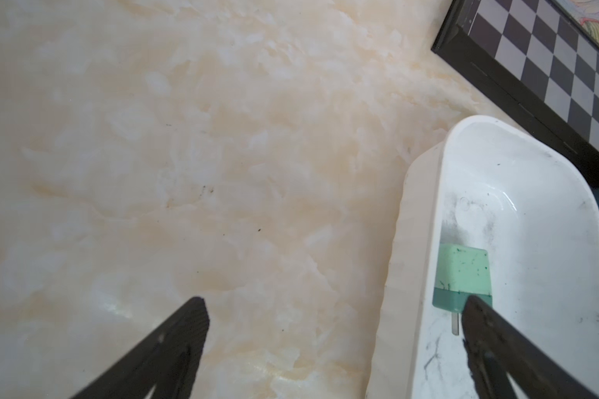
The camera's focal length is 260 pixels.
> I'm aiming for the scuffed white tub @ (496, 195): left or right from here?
Right
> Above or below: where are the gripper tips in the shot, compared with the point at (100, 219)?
Below
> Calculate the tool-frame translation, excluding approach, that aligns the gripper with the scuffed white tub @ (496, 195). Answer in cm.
Right: 16.3 cm, then down: 5.9 cm
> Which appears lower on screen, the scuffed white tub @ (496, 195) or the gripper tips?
The gripper tips
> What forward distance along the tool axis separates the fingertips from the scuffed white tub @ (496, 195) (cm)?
Approx. 16.3 cm
